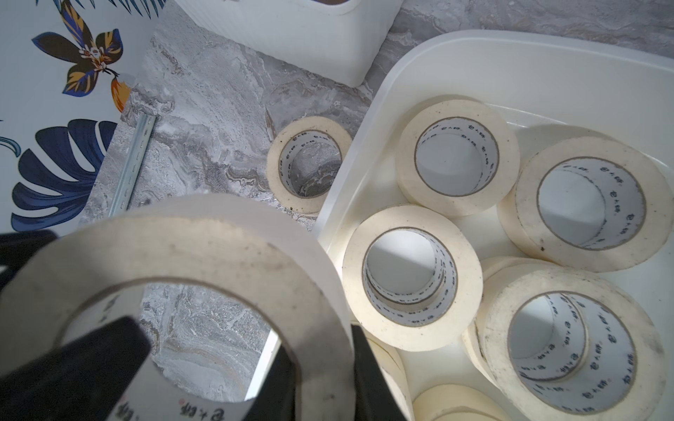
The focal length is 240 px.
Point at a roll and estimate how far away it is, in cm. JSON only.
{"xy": [457, 154], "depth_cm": 28.6}
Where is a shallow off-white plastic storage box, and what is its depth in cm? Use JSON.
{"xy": [328, 38], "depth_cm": 24.8}
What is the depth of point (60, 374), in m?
0.061
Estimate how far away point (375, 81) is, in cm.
32.2
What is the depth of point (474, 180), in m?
0.278
